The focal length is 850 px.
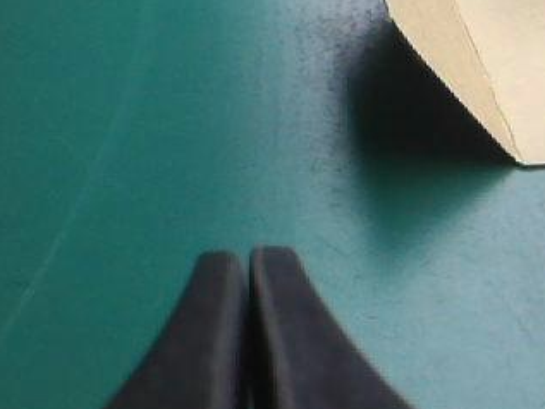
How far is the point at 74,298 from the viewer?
33.9 cm

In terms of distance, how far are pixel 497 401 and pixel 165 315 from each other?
0.400 feet

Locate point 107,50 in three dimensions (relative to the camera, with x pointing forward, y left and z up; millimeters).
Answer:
(450, 89, 83)

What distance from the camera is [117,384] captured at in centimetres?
31.3

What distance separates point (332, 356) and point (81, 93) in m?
0.358

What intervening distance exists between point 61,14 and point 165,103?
10.8cm

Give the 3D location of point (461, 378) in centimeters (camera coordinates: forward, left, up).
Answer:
(31.0, -6.5, -5.9)

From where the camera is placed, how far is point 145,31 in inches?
18.10

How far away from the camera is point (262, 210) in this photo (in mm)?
367

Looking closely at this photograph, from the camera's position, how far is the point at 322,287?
0.338 m

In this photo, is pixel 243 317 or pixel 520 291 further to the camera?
pixel 520 291

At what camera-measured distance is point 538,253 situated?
34.6 cm

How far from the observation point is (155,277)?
1.130ft

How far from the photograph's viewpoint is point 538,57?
42.9 centimetres

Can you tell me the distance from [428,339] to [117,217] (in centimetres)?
13.8

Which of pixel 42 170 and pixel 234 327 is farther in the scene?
pixel 42 170

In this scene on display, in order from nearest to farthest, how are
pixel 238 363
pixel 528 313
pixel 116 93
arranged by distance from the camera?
pixel 238 363 < pixel 528 313 < pixel 116 93

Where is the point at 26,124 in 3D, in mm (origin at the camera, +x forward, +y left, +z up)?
(411, 120, 39)

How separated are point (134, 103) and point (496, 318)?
198mm

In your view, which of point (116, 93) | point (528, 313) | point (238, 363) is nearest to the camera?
point (238, 363)

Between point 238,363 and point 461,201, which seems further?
point 461,201

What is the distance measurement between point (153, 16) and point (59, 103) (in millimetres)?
85

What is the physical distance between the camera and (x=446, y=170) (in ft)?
1.240
